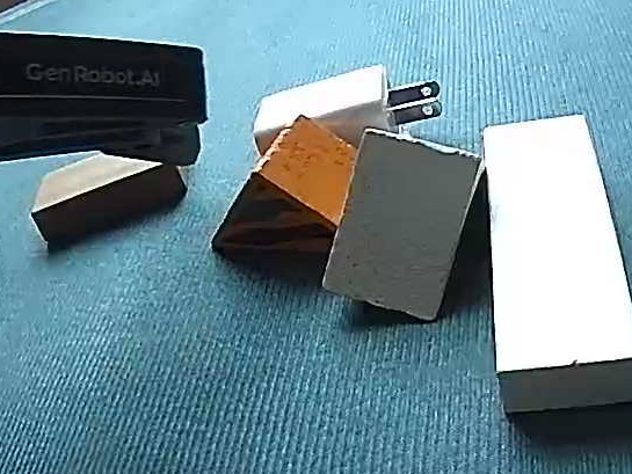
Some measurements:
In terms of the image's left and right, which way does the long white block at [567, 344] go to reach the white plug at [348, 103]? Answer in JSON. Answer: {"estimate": "left"}
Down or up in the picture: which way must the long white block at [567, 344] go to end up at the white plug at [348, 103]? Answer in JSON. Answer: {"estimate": "up"}
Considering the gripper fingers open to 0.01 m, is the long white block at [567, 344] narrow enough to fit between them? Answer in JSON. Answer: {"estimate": false}
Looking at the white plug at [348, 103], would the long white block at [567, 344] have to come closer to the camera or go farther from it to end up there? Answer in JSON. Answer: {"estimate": "farther"}
